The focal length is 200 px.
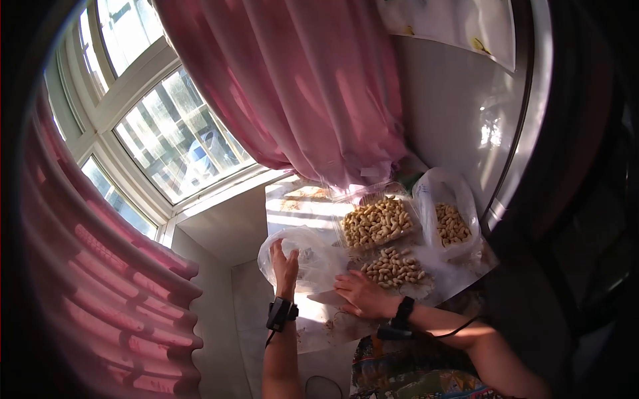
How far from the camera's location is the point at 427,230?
1.412 ft

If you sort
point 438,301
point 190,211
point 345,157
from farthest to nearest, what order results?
point 190,211, point 345,157, point 438,301

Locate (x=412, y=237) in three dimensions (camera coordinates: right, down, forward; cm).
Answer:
(22.3, 11.5, 51.6)

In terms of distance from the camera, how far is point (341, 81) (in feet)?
1.85

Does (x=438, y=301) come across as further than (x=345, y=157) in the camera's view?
No

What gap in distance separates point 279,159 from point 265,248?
0.40m

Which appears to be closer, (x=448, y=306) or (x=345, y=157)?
(x=448, y=306)

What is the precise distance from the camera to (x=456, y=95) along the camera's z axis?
609 mm

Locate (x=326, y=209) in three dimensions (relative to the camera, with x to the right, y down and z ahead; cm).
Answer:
(-1.3, 4.5, 65.9)

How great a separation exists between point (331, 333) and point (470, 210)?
46.8cm

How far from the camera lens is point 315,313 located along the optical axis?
1.456ft

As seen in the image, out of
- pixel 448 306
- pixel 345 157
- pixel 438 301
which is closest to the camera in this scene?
pixel 438 301

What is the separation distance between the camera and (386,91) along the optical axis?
1.940 ft

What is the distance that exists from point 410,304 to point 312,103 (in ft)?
1.97

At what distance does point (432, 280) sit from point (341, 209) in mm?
350

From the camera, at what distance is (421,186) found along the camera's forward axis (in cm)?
48.4

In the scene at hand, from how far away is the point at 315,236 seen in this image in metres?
0.49

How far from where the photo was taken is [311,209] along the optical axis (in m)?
0.67

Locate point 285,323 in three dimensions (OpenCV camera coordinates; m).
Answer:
(-0.087, 0.246, 0.329)

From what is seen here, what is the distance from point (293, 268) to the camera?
42.2 centimetres

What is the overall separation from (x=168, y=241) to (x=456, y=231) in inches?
46.73

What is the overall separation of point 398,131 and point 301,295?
2.071 ft
